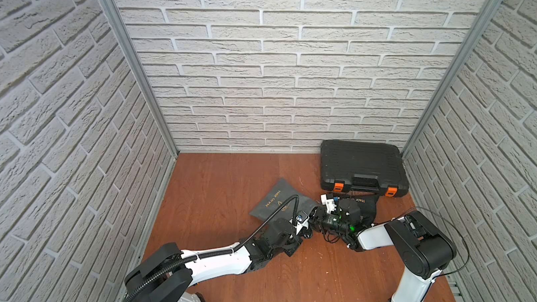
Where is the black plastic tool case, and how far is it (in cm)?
(383, 166), 107.1 cm
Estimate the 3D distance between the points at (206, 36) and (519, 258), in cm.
118.4
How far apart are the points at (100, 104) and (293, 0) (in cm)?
67.9
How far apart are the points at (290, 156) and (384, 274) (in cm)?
66.2
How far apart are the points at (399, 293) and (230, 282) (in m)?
0.53
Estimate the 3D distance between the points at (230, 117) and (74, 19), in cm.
58.6
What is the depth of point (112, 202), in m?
0.80
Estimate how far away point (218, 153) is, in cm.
124.8
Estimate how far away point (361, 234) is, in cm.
70.5
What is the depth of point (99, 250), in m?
0.75
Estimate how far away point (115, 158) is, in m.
0.81
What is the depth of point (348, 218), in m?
0.76
